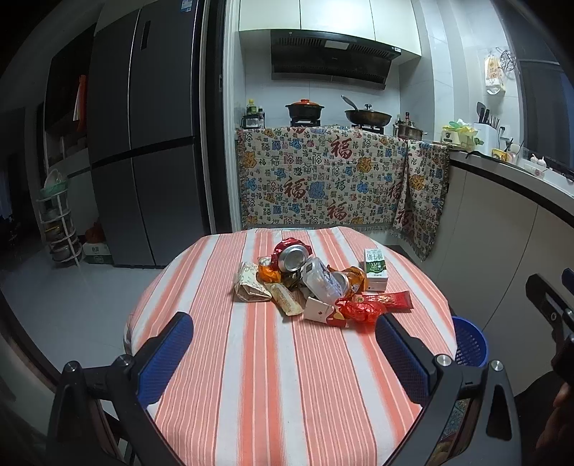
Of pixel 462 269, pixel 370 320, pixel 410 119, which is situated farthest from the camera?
pixel 410 119

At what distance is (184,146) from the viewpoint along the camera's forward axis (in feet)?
3.30

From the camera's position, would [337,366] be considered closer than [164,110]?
Yes

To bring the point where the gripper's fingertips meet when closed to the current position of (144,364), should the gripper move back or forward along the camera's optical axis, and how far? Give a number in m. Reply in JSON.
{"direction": "back", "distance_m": 0.068}

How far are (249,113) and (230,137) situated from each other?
0.55 m

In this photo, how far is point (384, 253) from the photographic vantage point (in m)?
0.56

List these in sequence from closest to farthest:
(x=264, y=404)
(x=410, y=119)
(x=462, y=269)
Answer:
1. (x=264, y=404)
2. (x=462, y=269)
3. (x=410, y=119)

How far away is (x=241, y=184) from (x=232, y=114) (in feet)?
1.28

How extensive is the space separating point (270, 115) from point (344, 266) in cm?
147.2

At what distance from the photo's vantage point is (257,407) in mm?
225

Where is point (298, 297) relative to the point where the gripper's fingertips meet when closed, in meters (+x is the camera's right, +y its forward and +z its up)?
(0.030, 0.259, -0.061)

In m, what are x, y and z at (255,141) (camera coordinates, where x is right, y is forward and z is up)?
(-0.139, 1.040, 0.541)

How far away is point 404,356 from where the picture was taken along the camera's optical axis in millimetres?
72

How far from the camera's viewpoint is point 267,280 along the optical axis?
0.41 meters

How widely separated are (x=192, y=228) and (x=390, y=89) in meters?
1.91

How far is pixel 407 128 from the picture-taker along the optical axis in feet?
3.34

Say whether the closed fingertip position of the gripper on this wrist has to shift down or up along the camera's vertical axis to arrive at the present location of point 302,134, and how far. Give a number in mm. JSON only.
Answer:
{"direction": "up", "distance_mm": 604}

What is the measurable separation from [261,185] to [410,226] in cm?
89.6

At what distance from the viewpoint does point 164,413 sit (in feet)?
0.65

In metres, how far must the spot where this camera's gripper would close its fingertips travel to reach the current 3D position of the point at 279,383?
0.20

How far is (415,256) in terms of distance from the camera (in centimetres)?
113.6

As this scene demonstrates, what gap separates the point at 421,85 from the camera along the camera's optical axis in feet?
3.34

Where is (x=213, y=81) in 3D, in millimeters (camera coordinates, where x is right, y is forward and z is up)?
(-348, 837, 832)

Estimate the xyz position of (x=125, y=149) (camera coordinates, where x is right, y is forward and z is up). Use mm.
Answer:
(-959, 989, 585)

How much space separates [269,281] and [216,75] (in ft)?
3.48

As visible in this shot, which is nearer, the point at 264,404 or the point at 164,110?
the point at 264,404

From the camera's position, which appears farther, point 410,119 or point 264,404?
point 410,119
